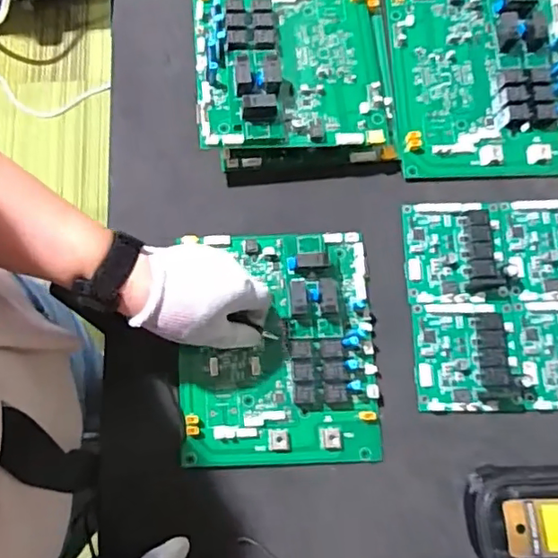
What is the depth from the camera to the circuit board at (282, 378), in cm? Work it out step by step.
Opposite edges: (279, 234), (279, 465)
Physical span across the line of sight ≈ 20.3 cm
Span in the image = 465 - 234 = 231 px
Focal length ≈ 560 px
Depth = focal length * physical span / span in the image = 560 * 20.3 / 231 = 49.2 cm
